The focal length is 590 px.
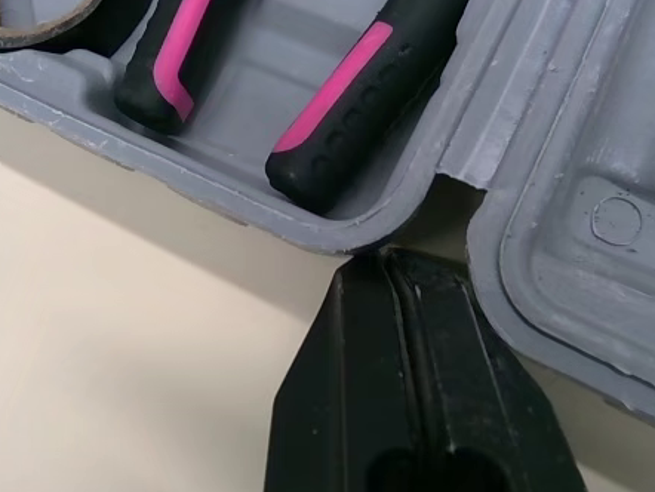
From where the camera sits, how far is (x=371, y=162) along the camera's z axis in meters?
0.090

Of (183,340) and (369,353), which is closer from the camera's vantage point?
(369,353)

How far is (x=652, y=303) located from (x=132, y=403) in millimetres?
85

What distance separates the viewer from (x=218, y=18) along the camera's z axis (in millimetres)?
101

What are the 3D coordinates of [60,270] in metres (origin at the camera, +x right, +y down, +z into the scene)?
(-0.052, 0.005, 0.113)

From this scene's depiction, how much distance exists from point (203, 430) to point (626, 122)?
84 mm

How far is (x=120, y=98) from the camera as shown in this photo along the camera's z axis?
0.320 feet

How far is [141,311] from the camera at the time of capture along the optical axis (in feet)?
0.357

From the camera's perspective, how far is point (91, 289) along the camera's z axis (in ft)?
0.366

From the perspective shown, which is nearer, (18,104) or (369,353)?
(369,353)

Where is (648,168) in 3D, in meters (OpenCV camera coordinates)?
(0.046, -0.011, 0.083)

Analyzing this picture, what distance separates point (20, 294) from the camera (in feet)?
0.373

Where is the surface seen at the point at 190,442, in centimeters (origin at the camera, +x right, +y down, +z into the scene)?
(-2.3, 3.4, 10.2)

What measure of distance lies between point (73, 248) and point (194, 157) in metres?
0.032

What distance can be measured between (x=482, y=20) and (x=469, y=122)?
18 millimetres

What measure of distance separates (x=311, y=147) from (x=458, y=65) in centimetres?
2.5

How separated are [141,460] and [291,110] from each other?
66 millimetres

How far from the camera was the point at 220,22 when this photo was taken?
10.2 centimetres

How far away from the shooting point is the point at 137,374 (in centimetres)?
10.6

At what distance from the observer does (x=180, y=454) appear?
0.102m
